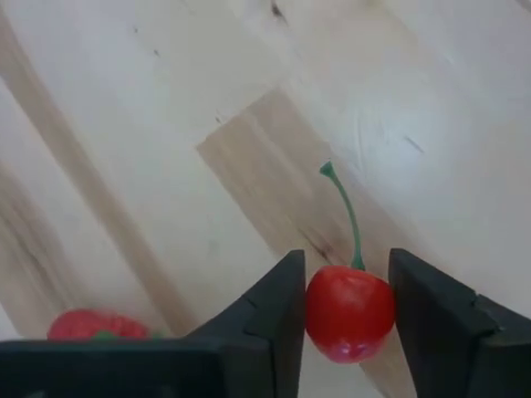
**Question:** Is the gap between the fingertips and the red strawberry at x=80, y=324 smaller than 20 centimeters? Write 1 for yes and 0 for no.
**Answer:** 1

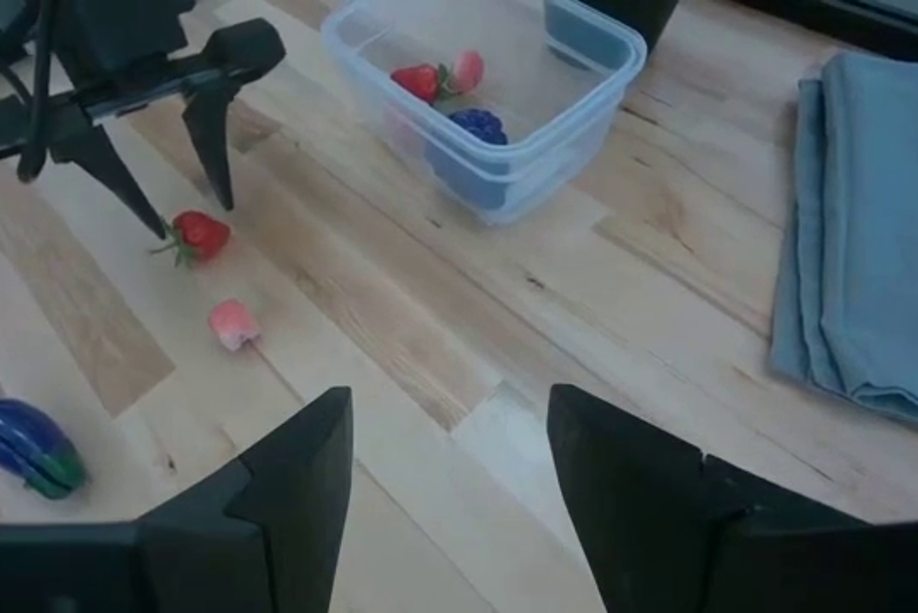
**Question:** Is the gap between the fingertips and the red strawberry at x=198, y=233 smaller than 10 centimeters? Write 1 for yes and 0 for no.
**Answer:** 0

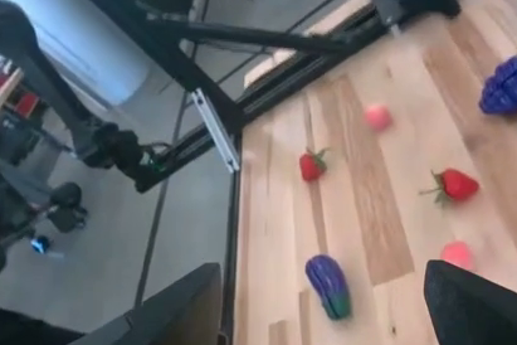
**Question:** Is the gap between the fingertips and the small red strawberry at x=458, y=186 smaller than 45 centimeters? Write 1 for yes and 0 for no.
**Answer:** 1

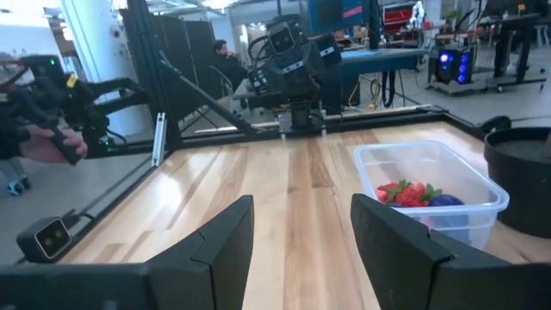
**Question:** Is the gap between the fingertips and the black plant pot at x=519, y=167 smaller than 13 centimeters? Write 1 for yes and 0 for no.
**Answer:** 0

